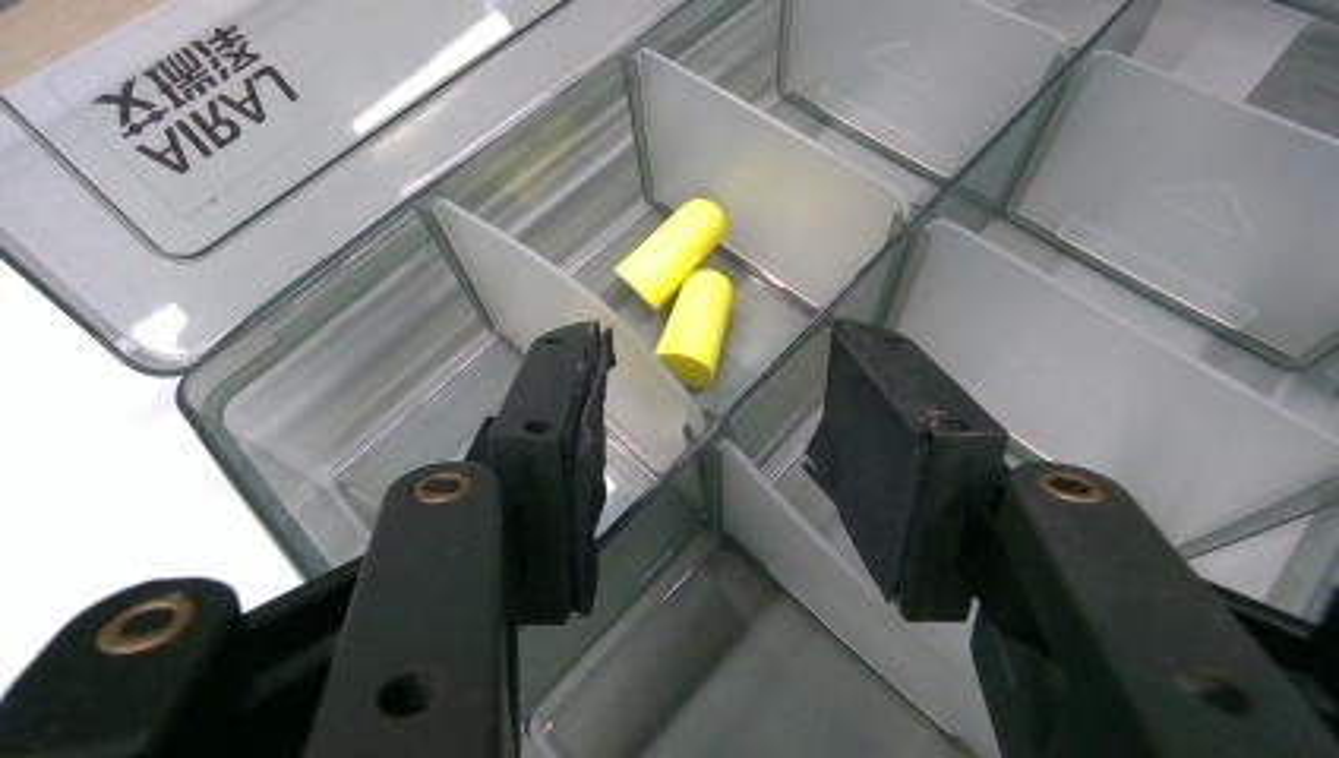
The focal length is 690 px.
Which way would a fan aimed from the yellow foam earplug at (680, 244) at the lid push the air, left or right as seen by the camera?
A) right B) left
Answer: B) left
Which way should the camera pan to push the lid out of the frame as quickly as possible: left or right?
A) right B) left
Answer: A) right
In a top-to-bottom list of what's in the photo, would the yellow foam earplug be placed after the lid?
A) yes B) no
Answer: A) yes
